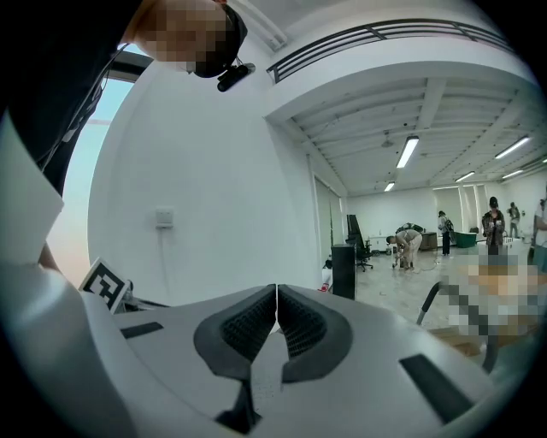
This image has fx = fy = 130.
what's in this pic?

A fisheye view past a dark two-jaw gripper shows a big white room with several people in the background, a person leaning in at the top left, and a black-and-white marker at the left.

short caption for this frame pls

Gripper view of a white open-plan room

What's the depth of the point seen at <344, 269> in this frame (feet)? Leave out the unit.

6.6

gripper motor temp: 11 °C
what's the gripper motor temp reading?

The gripper motor temp reads 11 °C.

